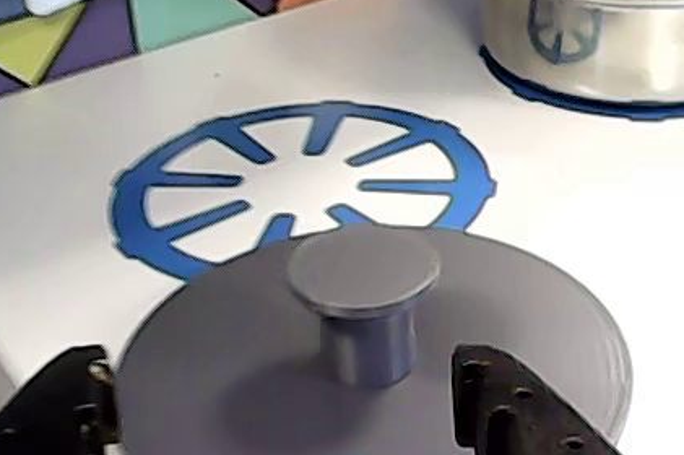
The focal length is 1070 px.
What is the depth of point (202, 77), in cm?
35.1
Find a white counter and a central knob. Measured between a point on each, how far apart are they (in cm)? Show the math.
White counter: at (647, 205), depth ~ 25.3 cm
Central knob: at (366, 301), depth ~ 17.9 cm
Offset across the image ~ 6.9 cm
Depth offset = 25.3 - 17.9 = 7.4 cm
Straight-line distance = sqrt(offset across the image**2 + depth offset**2) = sqrt(6.9**2 + 7.4**2) = 10.1 cm
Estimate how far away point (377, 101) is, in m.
0.32
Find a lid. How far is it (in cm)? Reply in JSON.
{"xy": [372, 390], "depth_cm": 19.0}
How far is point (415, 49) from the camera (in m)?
0.36
